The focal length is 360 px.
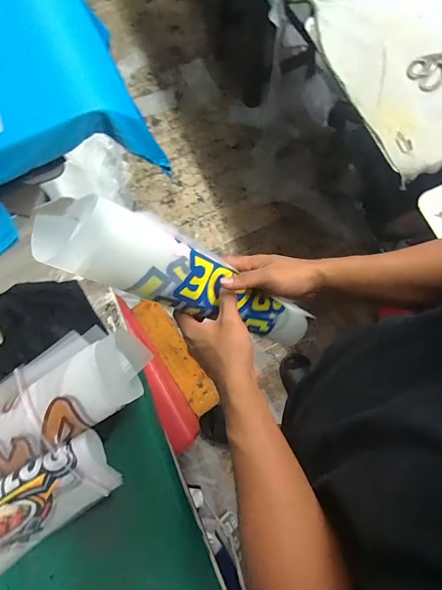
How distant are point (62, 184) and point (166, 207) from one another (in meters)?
0.461

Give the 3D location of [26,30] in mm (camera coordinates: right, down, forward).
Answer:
(-345, -472, 641)

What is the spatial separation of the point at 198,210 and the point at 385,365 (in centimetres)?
132.3

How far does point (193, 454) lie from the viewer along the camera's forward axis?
1344mm

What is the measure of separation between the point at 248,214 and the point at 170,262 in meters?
1.250

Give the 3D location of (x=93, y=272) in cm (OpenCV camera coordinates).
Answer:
(-12.1, -2.2, 35.0)

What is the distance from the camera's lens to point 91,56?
2.242 feet

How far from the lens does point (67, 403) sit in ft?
1.715

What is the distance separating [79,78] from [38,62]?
6.9 cm

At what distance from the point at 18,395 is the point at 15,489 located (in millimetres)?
124

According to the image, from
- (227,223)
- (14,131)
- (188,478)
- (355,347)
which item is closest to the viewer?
(355,347)

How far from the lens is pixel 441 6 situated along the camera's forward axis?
716 mm

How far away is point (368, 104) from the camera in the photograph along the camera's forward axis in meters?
0.675

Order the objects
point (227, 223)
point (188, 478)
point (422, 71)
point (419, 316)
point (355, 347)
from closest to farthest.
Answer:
point (419, 316) → point (355, 347) → point (422, 71) → point (188, 478) → point (227, 223)

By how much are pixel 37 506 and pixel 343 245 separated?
52.86 inches

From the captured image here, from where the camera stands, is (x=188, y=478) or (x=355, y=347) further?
(x=188, y=478)

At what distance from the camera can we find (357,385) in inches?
14.70

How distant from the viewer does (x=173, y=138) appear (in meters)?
1.669

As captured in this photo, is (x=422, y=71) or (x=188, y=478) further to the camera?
(x=188, y=478)

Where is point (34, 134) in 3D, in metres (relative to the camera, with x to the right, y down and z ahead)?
(-0.316, -0.275, 0.620)

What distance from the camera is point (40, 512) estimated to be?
53.5 centimetres

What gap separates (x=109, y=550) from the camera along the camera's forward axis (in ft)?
1.898
